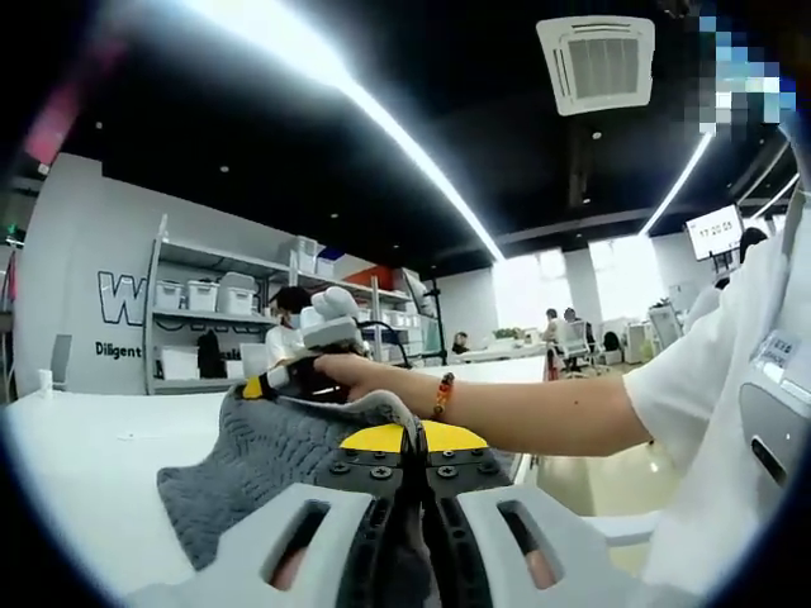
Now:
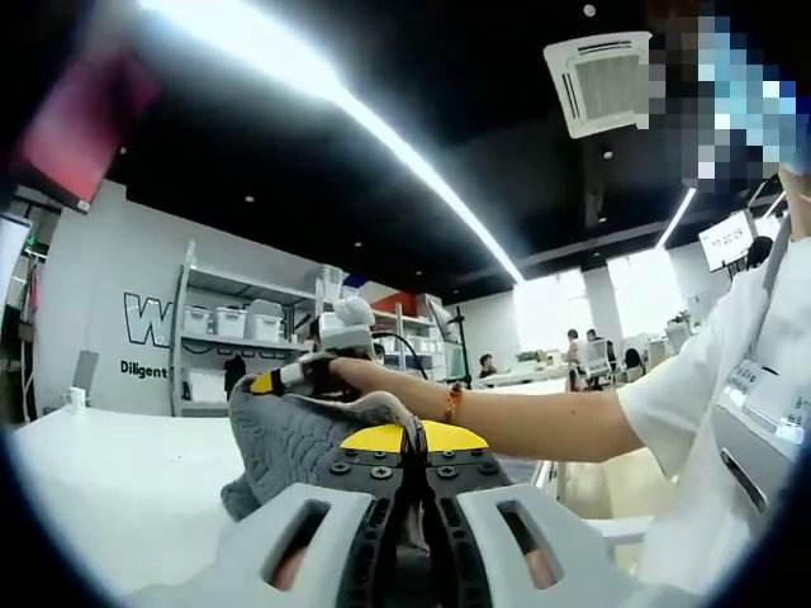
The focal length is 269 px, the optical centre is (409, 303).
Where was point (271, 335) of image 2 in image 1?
[244, 308]
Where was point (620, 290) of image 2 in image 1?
[601, 273]
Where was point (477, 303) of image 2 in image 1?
[454, 279]
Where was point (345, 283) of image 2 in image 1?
[320, 255]
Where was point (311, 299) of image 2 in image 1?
[284, 271]
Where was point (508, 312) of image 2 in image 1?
[487, 288]
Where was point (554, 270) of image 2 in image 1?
[534, 249]
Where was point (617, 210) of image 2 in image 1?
[602, 193]
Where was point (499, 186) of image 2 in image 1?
[482, 161]
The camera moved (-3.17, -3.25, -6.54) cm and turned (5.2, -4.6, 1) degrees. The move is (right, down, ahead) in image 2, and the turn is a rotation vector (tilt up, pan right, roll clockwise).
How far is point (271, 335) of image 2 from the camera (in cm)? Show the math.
In image 1: (244, 308)
Lens distortion: too large to triangulate
Estimated depth ~ 224.4 cm
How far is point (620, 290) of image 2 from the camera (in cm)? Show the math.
In image 1: (601, 273)
Lens distortion: too large to triangulate
Estimated depth ~ 454.3 cm
